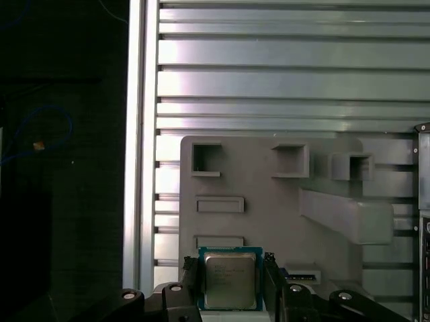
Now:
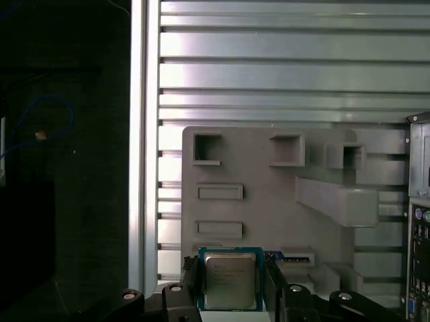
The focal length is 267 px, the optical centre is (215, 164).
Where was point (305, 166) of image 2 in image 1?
[309, 178]
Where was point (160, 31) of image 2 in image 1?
[158, 38]
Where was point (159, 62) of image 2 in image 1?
[157, 70]
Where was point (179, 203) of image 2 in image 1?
[176, 216]
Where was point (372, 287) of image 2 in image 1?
hidden
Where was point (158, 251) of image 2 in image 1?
[155, 267]
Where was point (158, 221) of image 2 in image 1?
[155, 235]
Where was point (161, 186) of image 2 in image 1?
[158, 198]
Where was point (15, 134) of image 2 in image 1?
[13, 144]
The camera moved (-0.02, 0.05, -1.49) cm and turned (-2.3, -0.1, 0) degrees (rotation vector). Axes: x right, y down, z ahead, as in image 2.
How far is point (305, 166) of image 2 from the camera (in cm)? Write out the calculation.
In image 1: (309, 178)
Lens distortion: small
With the camera's turn undone = (309, 178) rotated by (2.3, 0.1, 0) degrees = (309, 167)
Disparity in x = 309 - 305 = 4 px, too small to triangulate
Depth ≈ 33.1 cm
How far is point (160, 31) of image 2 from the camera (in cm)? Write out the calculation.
In image 1: (158, 38)
Lens distortion: small
With the camera's turn undone = (158, 38) rotated by (2.3, 0.1, 0) degrees = (157, 25)
Disparity in y = 25 - 31 = -6 px, too small to triangulate
Depth ≈ 33.9 cm
